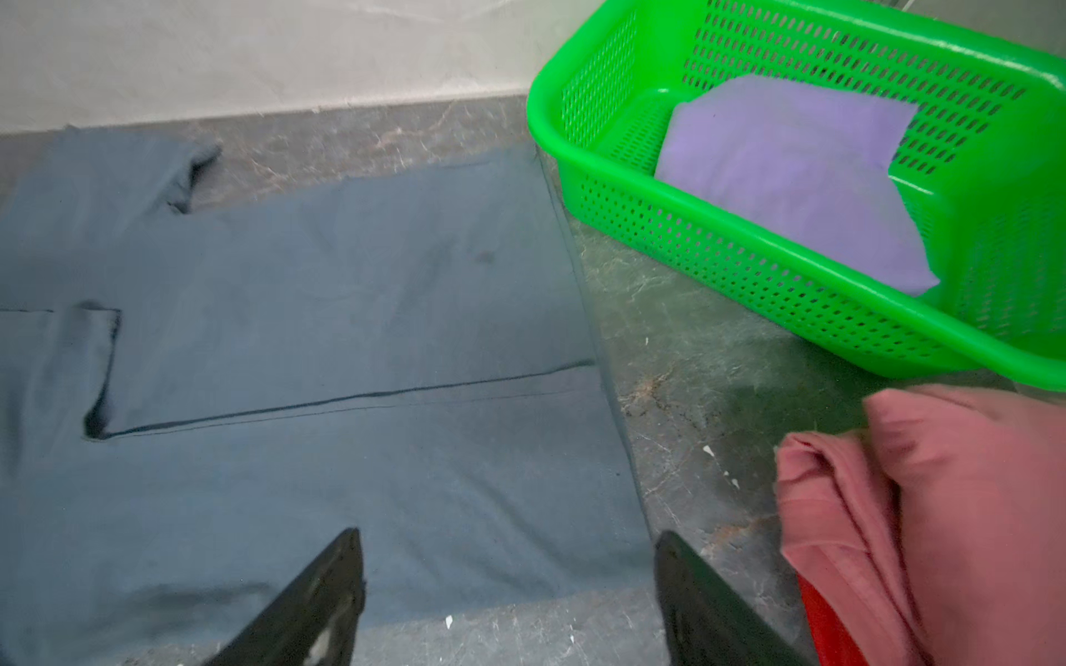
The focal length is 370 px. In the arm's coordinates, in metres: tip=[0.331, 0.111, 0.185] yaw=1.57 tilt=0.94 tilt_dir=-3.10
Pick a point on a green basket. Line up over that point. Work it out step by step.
Green basket: pixel (720, 254)
Where the gripper would land: (523, 541)
Offset right in the image ≈ 0.144 m
Offset up in the image ≈ 0.166 m
Image right, in the arm's axes = (cos(yaw), sin(yaw)) = (cos(1.57), sin(1.57)) = (0.001, 1.000)
Image up, in the arm's axes = (-sin(yaw), cos(yaw)) = (-1.000, 0.001)
Move = offset right * image right + offset up * image up = 0.144 * (0.001, 1.000) + 0.166 * (-1.000, 0.001) = (-0.166, 0.144) m
Goal = tip + move = (0.331, 0.111) + (-0.166, 0.144) = (0.165, 0.255) m
Distance to move = sqrt((-0.166)^2 + 0.144^2) = 0.220 m
Lined up before moving (within 0.02 m)? 0.220 >= 0.02, so no
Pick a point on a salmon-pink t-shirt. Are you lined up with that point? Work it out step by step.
Salmon-pink t-shirt: pixel (951, 519)
Where the gripper would land: (523, 541)
Offset right in the image ≈ 0.191 m
Offset up in the image ≈ 0.007 m
Image right, in the arm's axes = (cos(yaw), sin(yaw)) = (cos(1.57), sin(1.57)) = (0.001, 1.000)
Image up, in the arm's axes = (-sin(yaw), cos(yaw)) = (-1.000, 0.001)
Move = offset right * image right + offset up * image up = 0.191 * (0.001, 1.000) + 0.007 * (-1.000, 0.001) = (-0.007, 0.191) m
Goal = tip + move = (0.331, 0.111) + (-0.007, 0.191) = (0.324, 0.302) m
Distance to move = sqrt((-0.007)^2 + 0.191^2) = 0.191 m
Lined up (within 0.02 m)? 0.191 >= 0.02, so no
